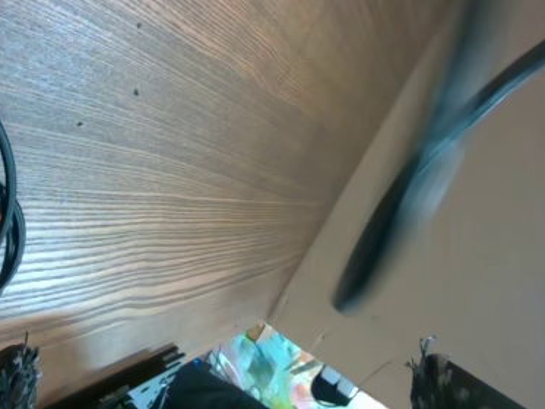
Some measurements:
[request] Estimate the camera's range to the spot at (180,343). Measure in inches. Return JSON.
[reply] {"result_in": 24.8}
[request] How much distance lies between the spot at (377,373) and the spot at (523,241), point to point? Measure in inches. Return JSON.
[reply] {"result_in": 13.4}
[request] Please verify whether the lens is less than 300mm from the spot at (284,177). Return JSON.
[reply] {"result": false}
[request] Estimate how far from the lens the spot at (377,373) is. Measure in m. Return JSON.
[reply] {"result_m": 0.886}
